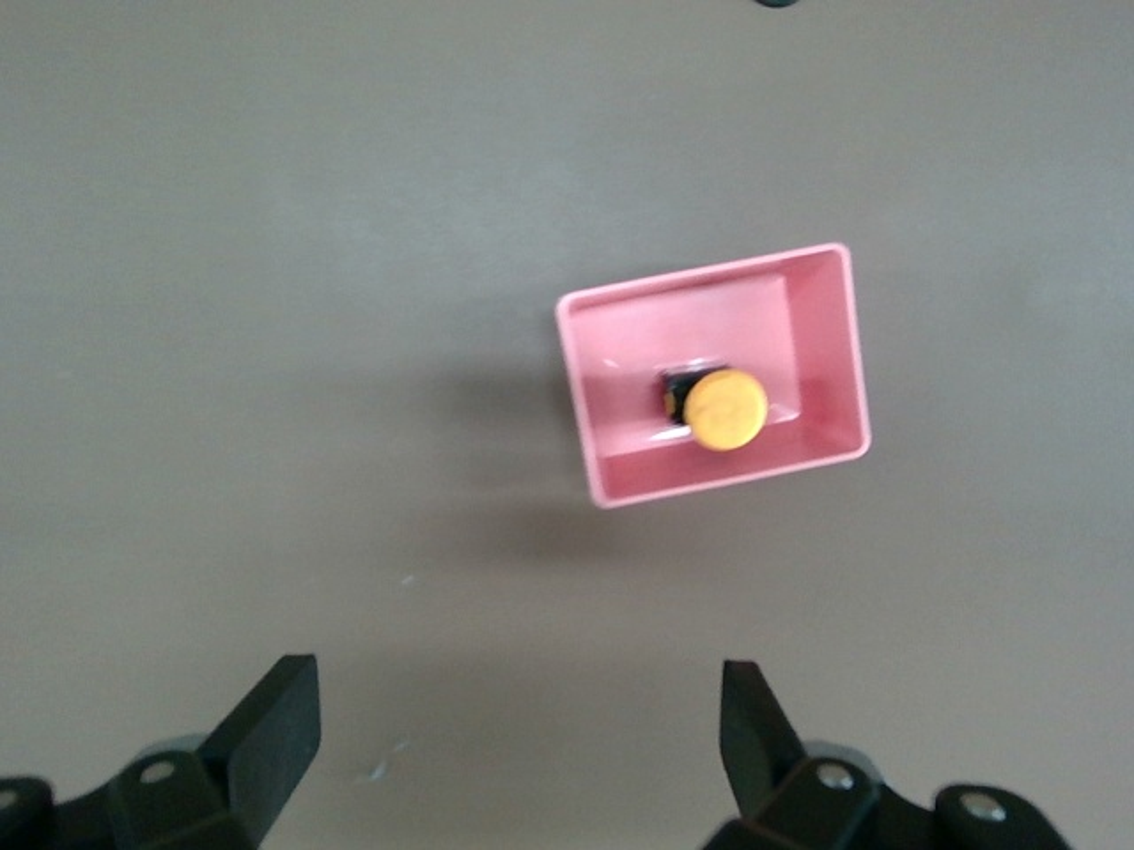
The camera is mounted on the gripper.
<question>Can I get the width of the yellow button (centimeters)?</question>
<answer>4.0 cm.</answer>
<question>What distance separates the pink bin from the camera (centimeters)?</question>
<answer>40.3 cm.</answer>
